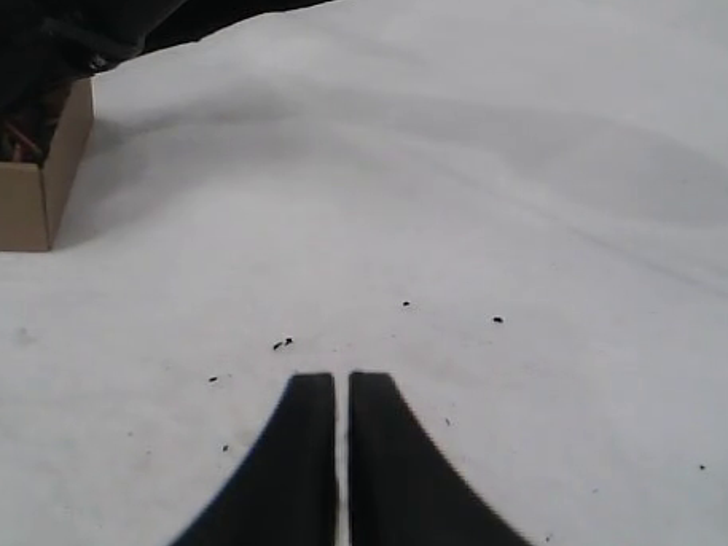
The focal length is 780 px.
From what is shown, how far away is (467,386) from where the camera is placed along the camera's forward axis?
13.50 inches

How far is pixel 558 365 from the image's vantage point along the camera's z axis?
360 mm

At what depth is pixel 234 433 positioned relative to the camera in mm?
309

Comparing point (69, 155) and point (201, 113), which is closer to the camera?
point (69, 155)

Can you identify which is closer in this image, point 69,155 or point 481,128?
point 69,155

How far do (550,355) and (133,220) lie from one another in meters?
0.220

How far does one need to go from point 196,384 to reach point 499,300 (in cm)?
15.4

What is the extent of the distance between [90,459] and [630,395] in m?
0.223

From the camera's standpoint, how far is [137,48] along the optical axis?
1.271 feet

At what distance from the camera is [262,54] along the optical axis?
0.593 m

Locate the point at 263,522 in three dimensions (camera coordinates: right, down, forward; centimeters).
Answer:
(-1.0, 2.4, 7.8)

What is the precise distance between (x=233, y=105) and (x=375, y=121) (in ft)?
0.317

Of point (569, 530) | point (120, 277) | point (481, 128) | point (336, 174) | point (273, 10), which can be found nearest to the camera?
point (569, 530)

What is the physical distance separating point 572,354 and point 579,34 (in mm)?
421

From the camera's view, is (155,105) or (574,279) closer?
(574,279)

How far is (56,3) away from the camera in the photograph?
35.2cm

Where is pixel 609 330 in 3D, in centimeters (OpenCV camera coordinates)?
(11.6, 2.7, 38.3)

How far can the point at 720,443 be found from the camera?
335 mm

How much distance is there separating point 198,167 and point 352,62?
197mm

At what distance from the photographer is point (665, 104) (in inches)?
23.38

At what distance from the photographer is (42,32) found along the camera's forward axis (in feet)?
1.180

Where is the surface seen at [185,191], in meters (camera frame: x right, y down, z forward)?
(-0.100, -0.046, 0.435)

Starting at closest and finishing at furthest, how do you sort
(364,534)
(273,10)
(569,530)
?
(364,534), (569,530), (273,10)
